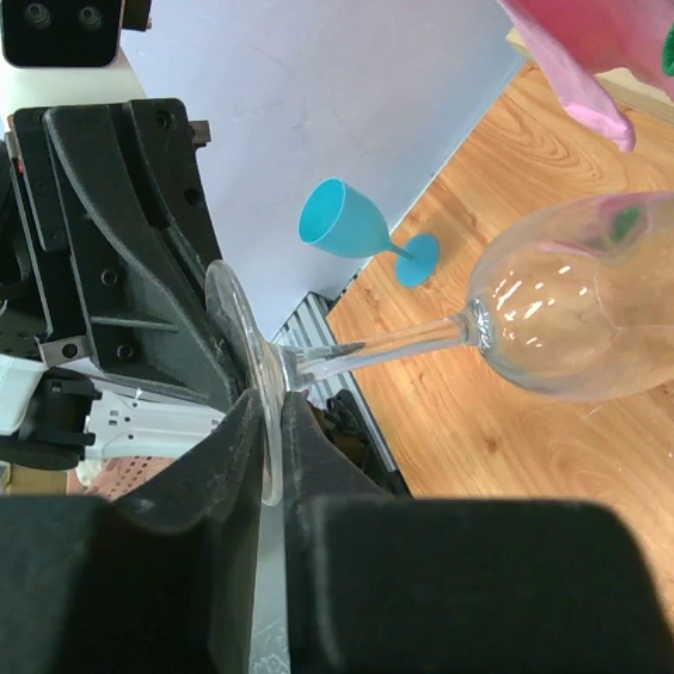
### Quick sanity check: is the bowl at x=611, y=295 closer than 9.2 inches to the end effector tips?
yes

